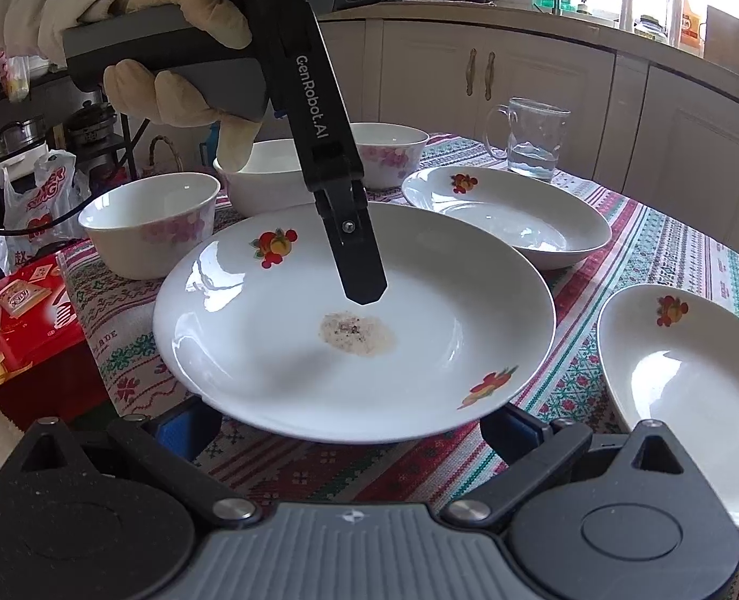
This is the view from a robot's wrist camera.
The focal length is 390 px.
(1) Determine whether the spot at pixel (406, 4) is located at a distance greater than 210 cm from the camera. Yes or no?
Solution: No
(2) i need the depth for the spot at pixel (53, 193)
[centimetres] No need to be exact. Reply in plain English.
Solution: The depth is 89 cm.
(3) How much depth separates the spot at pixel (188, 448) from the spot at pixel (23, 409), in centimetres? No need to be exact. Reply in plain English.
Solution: 23 cm, approximately.
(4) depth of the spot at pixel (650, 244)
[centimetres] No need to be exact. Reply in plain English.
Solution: It's about 34 cm away.
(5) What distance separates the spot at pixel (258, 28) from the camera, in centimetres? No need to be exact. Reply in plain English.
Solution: Approximately 13 cm.
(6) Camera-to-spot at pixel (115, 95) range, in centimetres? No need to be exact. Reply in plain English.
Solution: 15 cm.
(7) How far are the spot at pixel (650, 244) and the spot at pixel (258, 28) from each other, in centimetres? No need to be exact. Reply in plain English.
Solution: Around 41 cm.
